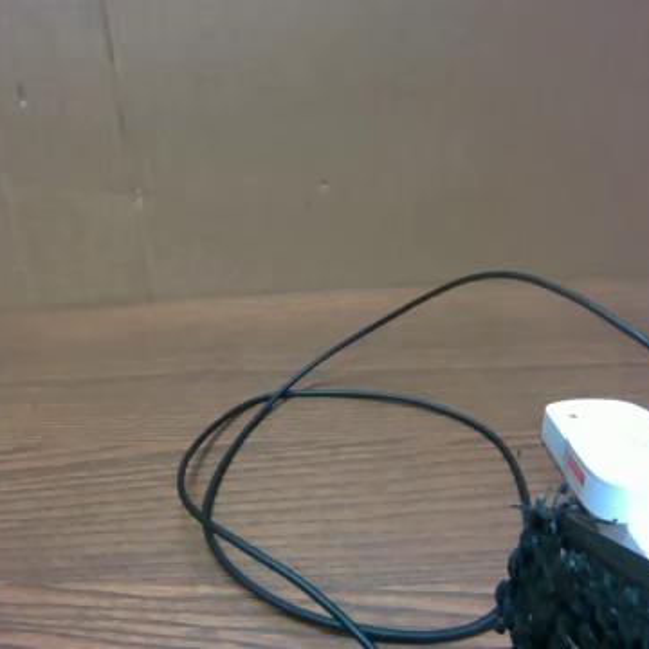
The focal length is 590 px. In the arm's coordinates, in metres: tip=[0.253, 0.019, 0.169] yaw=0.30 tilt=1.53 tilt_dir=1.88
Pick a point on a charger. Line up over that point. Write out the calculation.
Charger: at (640, 458)
Spot straight below the gripper: below the image
Offset right in the image ≈ 0.178 m
Offset up in the image ≈ 0.150 m
Image right, in the arm's axes = (cos(yaw), sin(yaw)) = (cos(0.30), sin(0.30)) = (0.955, 0.296)
Image up, in the arm's axes = (-sin(yaw), cos(yaw)) = (-0.296, 0.955)
Move = offset right × image right + offset up × image up = 0.178 × (0.955, 0.296) + 0.150 × (-0.296, 0.955) = (0.126, 0.196) m
Goal = tip + move = (0.253, 0.019) + (0.126, 0.196) = (0.379, 0.215) m
Length of the move = √(0.126² + 0.196²) = 0.233 m
Lined up before moving (within 0.02 m)? 0.233 ≥ 0.02, so no
